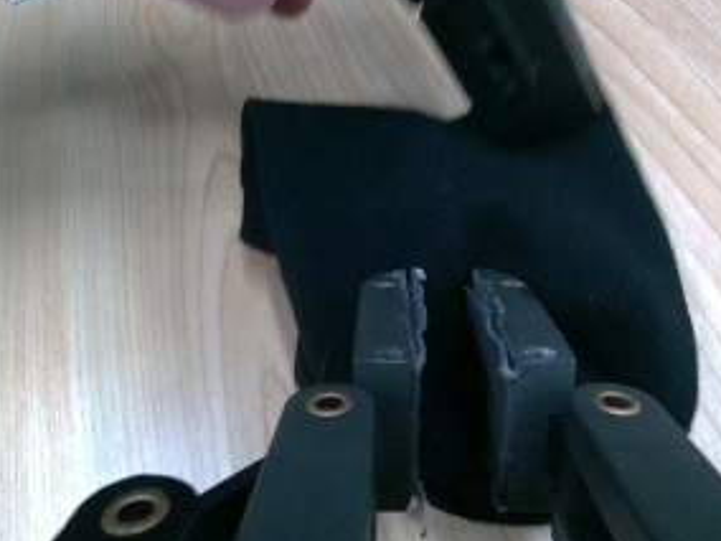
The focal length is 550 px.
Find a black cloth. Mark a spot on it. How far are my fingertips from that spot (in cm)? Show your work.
Where the fingertips would meet: pixel (438, 321), depth ≈ 11.2 cm
Black cloth: pixel (382, 191), depth ≈ 10.5 cm
Forward = object depth - fingertip depth = 10.5 - 11.2 = -0.7 cm
Right of the fingertips ≈ -1.1 cm
Down from the fingertips ≈ -2.5 cm
Distance = √(forward² + right² + down²) = √((-0.7)² + (-1.1)² + (-2.5)²) = 2.8 cm
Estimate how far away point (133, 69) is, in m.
0.176
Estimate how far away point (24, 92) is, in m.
0.177
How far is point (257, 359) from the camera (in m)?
0.127
